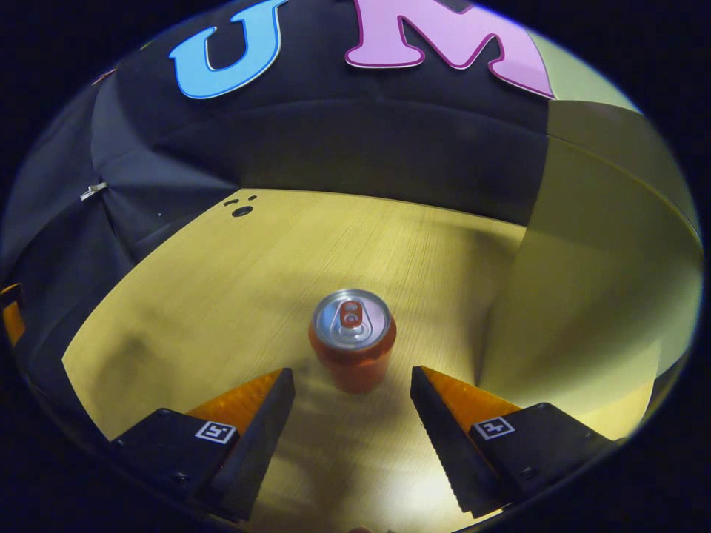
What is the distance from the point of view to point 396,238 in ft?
1.270

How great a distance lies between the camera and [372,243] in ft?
1.250

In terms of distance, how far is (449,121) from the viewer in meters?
0.276

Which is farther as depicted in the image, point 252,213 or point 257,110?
point 252,213

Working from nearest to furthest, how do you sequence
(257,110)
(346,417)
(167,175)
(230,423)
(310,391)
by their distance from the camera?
(230,423)
(346,417)
(310,391)
(257,110)
(167,175)

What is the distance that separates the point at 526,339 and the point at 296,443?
22.5 centimetres

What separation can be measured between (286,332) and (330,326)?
0.142 meters

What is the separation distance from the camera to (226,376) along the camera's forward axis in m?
0.216

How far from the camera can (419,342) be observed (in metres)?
0.245

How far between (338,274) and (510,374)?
10.17 inches

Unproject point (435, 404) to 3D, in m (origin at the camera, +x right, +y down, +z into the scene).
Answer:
(0.040, 0.077, 0.095)

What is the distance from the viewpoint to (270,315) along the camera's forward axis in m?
0.283

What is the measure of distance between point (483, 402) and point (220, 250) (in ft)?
1.516

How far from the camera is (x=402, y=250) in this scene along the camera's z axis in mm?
365

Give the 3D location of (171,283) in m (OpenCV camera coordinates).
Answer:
(-0.334, 0.033, 0.337)

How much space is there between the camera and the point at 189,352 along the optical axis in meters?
0.235

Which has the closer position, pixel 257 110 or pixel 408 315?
pixel 408 315

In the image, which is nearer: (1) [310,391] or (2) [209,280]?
(1) [310,391]

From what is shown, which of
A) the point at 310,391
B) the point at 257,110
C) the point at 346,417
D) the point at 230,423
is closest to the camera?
the point at 230,423

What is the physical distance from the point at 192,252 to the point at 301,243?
0.795 feet

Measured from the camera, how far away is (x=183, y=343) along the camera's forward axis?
0.245 meters

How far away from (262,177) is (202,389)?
54.2 centimetres

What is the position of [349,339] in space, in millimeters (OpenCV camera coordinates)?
(-3, 50, 138)
